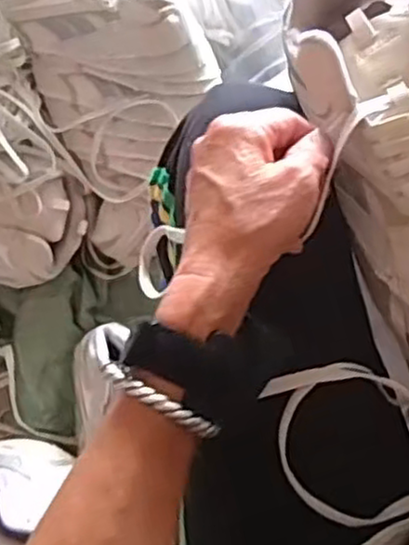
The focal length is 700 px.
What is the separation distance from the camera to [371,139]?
1.191ft

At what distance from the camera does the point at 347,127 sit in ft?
1.199

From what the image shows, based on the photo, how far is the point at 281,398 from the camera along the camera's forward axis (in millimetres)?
385

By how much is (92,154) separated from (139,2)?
0.572 feet

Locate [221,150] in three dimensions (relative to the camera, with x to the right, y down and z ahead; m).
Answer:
(0.008, -0.058, 0.325)

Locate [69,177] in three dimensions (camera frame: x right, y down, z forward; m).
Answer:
(-0.150, -0.110, 0.806)

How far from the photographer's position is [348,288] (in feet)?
1.479

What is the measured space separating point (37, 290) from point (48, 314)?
33 millimetres

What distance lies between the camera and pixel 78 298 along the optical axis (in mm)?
875

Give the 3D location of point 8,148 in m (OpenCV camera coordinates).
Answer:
(-0.199, -0.130, 0.738)

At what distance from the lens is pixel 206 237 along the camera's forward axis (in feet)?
1.017

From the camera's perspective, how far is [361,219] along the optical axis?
15.87 inches

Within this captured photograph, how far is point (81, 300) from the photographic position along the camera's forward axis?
2.874 ft

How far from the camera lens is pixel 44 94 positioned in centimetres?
76.6
